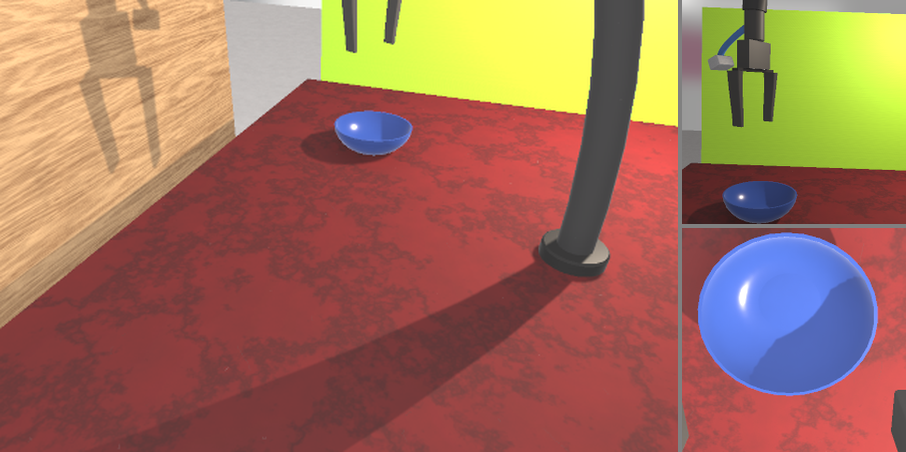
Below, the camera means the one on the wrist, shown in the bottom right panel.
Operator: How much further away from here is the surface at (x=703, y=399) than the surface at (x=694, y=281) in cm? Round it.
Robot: about 7 cm
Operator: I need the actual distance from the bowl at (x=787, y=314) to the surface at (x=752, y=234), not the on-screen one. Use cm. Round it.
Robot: about 8 cm
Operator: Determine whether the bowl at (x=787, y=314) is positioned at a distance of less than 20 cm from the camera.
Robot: no
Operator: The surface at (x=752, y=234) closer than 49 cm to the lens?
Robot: yes
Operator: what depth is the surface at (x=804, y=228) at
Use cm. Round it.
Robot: about 29 cm
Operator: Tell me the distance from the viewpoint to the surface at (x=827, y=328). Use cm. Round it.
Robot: about 33 cm
